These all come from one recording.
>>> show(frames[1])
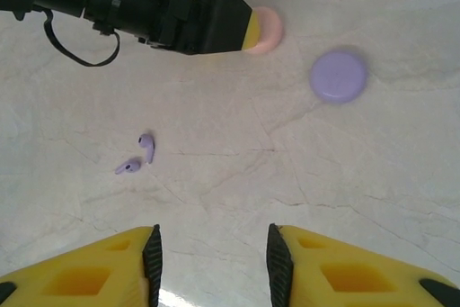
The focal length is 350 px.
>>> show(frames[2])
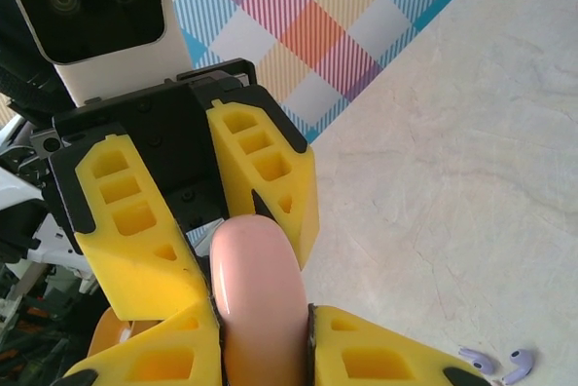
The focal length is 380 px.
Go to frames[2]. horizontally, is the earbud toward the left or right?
right
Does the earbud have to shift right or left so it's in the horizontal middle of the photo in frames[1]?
right
